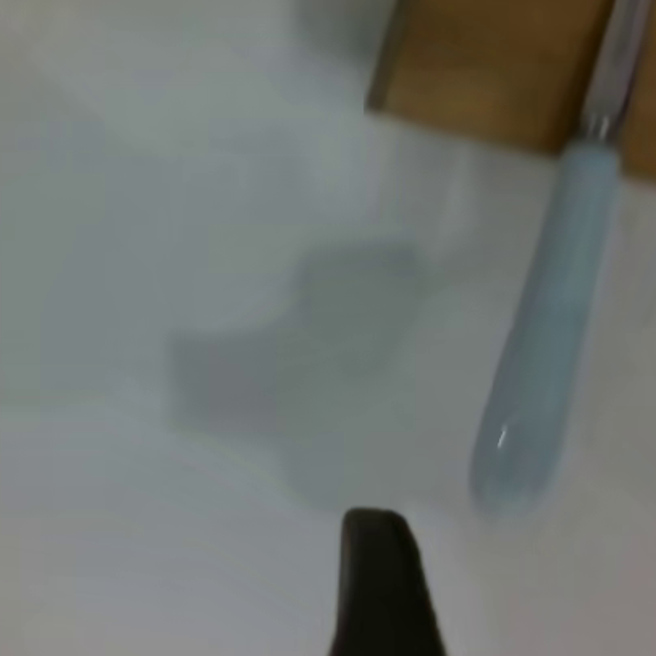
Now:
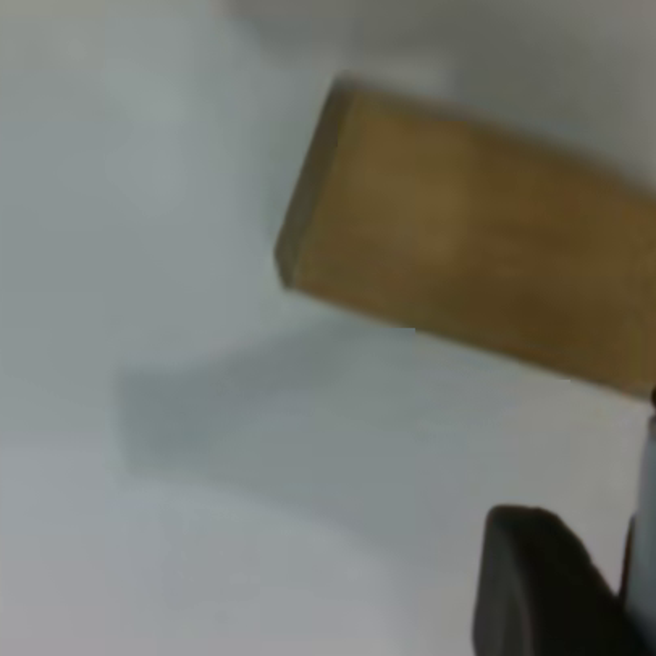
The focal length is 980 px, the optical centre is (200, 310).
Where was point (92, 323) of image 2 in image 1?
[194, 205]
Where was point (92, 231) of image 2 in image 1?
[191, 118]
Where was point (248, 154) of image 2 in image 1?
[328, 35]
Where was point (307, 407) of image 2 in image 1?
[394, 272]
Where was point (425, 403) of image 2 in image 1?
[504, 261]
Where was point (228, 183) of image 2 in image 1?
[312, 64]
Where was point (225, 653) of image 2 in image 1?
[328, 509]
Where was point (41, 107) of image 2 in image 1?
[141, 6]
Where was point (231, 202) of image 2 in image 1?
[316, 82]
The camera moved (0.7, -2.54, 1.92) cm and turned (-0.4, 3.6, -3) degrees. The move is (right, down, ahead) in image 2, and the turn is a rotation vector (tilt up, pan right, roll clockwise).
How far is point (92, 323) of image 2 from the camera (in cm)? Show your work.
In image 1: (194, 205)
Lens distortion: small
Without the rotation = (194, 205) rotated by (0.4, -3.6, 3) degrees = (138, 196)
Disparity in y = 196 - 323 = -127 px
Pixels from centre = 196 - 310 = -114 px
Depth = (focal length * move down - pixels from centre * move ahead) / disparity = (980 * (-2.54) - (-114) * 1.92) / (-127) = (-2489.2 - (-218.88)) / (-127) = -2270.32 / (-127) = 17.9 cm
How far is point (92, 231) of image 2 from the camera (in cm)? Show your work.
In image 1: (191, 118)
Lens distortion: small
Without the rotation = (191, 118) rotated by (0.4, -3.6, 3) degrees = (140, 109)
Disparity in y = 109 - 231 = -122 px
Pixels from centre = 109 - 310 = -201 px
Depth = (focal length * move down - pixels from centre * move ahead) / disparity = (980 * (-2.54) - (-201) * 1.92) / (-122) = (-2489.2 - (-385.92)) / (-122) = -2103.28 / (-122) = 17.2 cm
